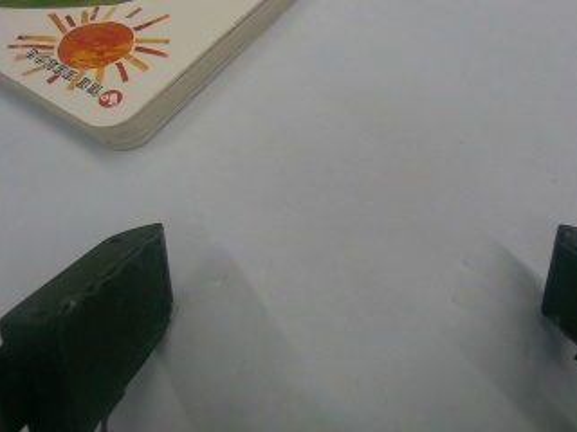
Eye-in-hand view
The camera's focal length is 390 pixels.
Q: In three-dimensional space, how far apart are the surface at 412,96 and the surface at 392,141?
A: 20 millimetres
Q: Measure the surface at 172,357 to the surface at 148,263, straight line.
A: 31 millimetres
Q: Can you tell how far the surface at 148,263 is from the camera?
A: 75 millimetres
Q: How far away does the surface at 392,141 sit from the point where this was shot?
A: 118 millimetres
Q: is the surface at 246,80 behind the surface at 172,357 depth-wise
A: Yep
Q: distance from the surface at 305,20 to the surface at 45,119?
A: 95 millimetres
